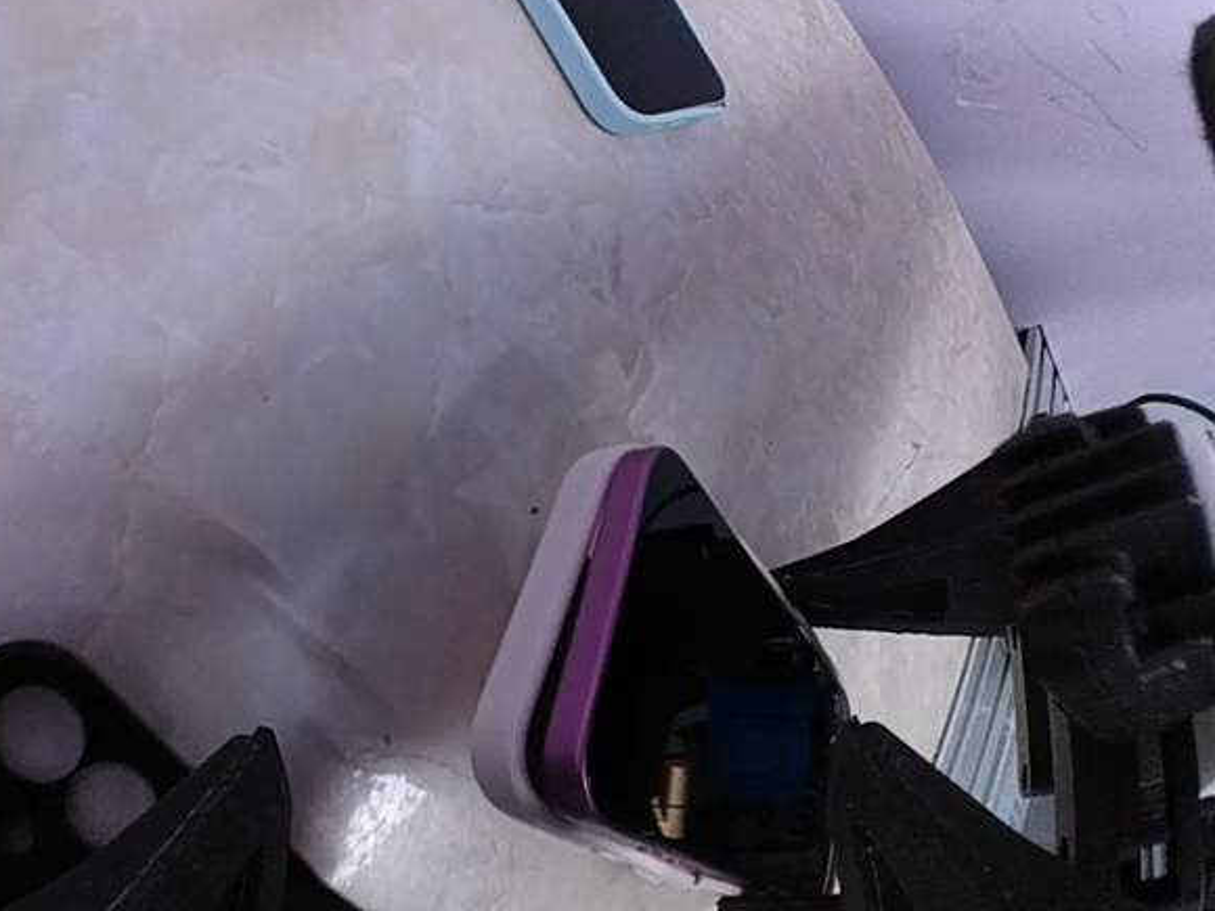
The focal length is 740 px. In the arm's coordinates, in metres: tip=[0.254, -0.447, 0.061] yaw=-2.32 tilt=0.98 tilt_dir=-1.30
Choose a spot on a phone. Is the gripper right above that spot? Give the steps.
Phone: at (602, 9)
Where the gripper would land: (536, 771)
Offset right in the picture ≈ 0.053 m
Offset up in the picture ≈ 0.213 m
Picture right, in the arm's axes = (cos(yaw), sin(yaw)) = (cos(-2.32), sin(-2.32)) = (-0.681, -0.732)
Picture up, in the arm's axes = (-sin(yaw), cos(yaw)) = (0.732, -0.681)
Move = offset right × picture right + offset up × picture up = 0.053 × (-0.681, -0.732) + 0.213 × (0.732, -0.681) = (0.120, -0.184) m
Goal = tip + move = (0.254, -0.447) + (0.120, -0.184) = (0.374, -0.631) m
Distance to move = √(0.120² + (-0.184)²) = 0.220 m
Lined up (within 0.02 m)? 0.220 ≥ 0.02, so no
